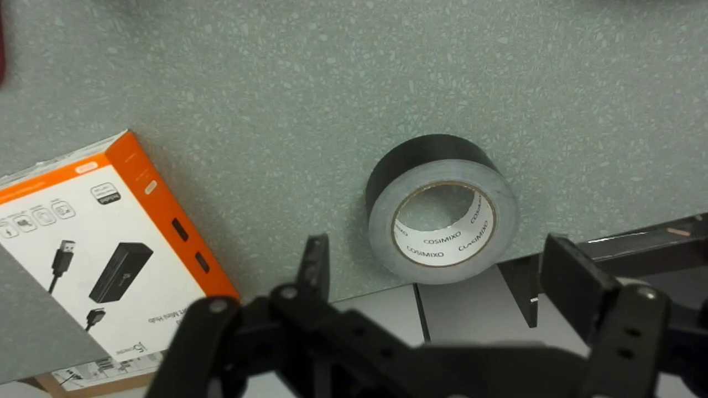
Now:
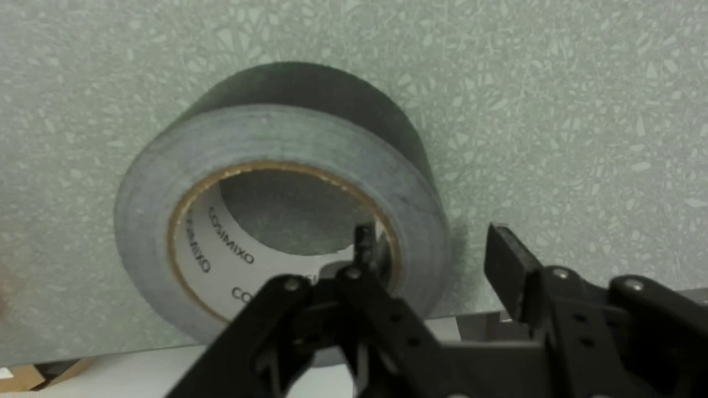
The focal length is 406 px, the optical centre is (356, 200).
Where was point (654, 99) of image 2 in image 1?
[604, 132]
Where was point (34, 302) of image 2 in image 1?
[274, 277]
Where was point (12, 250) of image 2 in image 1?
[270, 246]
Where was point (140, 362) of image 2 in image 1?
hidden
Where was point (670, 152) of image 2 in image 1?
[617, 156]
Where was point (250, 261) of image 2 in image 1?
[407, 235]
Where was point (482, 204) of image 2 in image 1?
[525, 192]
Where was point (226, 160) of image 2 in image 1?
[424, 184]
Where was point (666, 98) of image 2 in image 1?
[610, 131]
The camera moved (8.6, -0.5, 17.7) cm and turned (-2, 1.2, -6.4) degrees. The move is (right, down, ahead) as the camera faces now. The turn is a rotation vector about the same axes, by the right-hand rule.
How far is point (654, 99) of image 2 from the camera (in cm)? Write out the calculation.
Match in image 1: (604, 132)
Lens distortion: small
Without the rotation = (604, 132) rotated by (2, -1.2, 6.4) degrees = (600, 146)
Disparity in x = 600 - 654 = -54 px
Pixels from centre = 600 - 356 = 244 px
Depth = (focal length · move right - pixels from centre · move ahead) / disparity = (406 · 8.6 - 244 · 17.7) / (-54) = (3491.6 - 4318.8) / (-54) = -827.2 / (-54) = 15.3 cm
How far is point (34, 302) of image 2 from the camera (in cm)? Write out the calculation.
Match in image 1: (274, 277)
Lens distortion: small
Without the rotation = (274, 277) rotated by (2, -1.2, 6.4) degrees = (258, 253)
Disparity in x = 258 - 34 = 224 px
Pixels from centre = 258 - 356 = -98 px
Depth = (focal length · move right - pixels from centre · move ahead) / disparity = (406 · 8.6 - (-98) · 17.7) / 224 = (3491.6 - (-1734.6)) / 224 = 5226.2 / 224 = 23.3 cm
